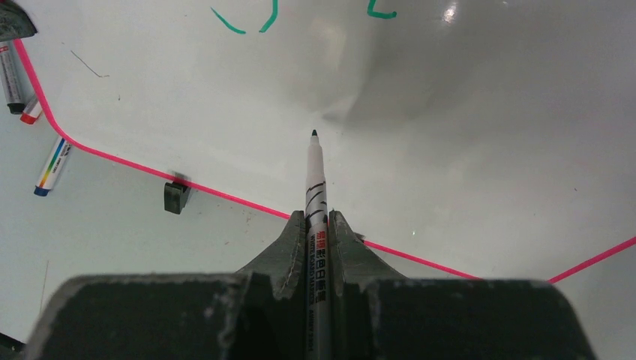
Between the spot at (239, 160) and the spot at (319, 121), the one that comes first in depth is the spot at (319, 121).
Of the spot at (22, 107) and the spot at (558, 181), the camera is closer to the spot at (558, 181).
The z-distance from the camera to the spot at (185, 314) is 32 millimetres.
